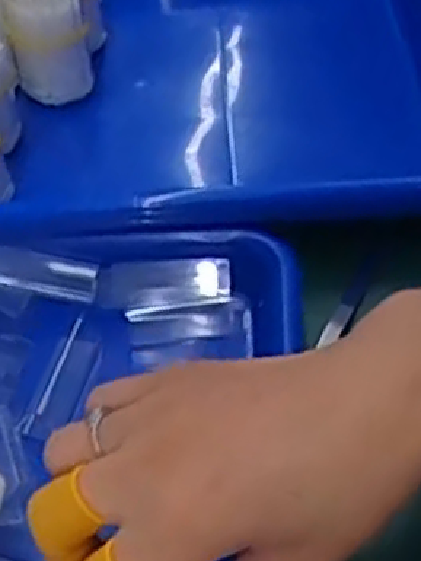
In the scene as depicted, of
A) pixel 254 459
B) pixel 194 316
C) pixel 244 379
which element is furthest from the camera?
pixel 194 316

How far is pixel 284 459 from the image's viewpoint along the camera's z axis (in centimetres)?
27.5

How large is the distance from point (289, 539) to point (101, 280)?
0.193 metres

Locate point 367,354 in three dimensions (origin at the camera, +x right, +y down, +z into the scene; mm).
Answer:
(49, 23, 298)

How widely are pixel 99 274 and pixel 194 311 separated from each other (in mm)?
48

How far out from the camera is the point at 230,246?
0.440 meters

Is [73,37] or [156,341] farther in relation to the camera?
[73,37]

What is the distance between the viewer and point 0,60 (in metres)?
0.480

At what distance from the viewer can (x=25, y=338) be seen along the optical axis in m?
0.440

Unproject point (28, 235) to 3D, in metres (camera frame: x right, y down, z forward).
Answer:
(-0.085, -0.021, 0.450)

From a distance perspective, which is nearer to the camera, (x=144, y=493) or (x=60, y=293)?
(x=144, y=493)

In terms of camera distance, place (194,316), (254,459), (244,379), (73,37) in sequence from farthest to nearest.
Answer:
(73,37)
(194,316)
(244,379)
(254,459)

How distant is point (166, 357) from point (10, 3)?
0.206m

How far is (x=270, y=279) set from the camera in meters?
0.435

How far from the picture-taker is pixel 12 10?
500 millimetres

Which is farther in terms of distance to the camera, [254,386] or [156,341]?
[156,341]

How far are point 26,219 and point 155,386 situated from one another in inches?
6.32

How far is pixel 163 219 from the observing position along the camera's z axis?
44.6 cm

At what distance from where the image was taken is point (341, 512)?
0.932 feet

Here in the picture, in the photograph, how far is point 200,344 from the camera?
1.436 ft

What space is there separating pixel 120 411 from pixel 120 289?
0.435 feet

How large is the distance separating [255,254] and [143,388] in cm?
13.2

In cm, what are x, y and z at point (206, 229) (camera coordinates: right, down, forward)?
(-0.2, -2.3, 44.7)
